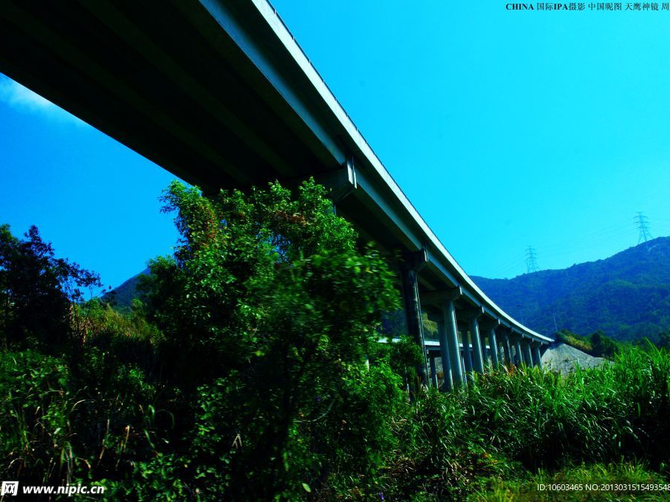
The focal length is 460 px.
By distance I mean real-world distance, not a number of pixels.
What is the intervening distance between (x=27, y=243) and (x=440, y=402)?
1014cm

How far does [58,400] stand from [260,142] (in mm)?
10920

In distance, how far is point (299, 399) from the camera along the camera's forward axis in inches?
199

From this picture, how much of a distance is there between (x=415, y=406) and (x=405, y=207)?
49.7 feet

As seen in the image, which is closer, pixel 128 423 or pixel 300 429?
pixel 300 429

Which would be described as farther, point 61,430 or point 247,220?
point 247,220

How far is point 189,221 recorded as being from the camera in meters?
10.4

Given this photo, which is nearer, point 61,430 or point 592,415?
point 61,430

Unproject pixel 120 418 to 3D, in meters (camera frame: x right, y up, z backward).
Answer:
(-3.28, -2.55, -6.96)

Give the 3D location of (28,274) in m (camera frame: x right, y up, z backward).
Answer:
(-6.98, -0.55, -10.34)

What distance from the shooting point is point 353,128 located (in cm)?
1725

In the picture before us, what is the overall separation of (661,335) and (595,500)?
6501 centimetres

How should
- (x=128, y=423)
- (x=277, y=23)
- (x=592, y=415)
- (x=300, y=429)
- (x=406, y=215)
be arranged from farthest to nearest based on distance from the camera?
1. (x=406, y=215)
2. (x=277, y=23)
3. (x=592, y=415)
4. (x=128, y=423)
5. (x=300, y=429)

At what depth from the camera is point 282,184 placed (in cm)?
1868

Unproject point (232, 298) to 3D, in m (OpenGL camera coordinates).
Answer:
(-1.73, -0.80, -7.71)

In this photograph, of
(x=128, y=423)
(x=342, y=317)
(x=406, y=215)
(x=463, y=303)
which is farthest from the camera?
(x=463, y=303)

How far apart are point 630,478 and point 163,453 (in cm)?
718

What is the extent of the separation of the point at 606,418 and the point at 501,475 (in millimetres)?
2790

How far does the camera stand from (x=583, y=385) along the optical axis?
35.0 feet

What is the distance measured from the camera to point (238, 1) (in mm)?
10896

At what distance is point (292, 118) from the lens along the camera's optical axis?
566 inches

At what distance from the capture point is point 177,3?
10.0m

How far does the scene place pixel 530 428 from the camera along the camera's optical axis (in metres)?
9.55
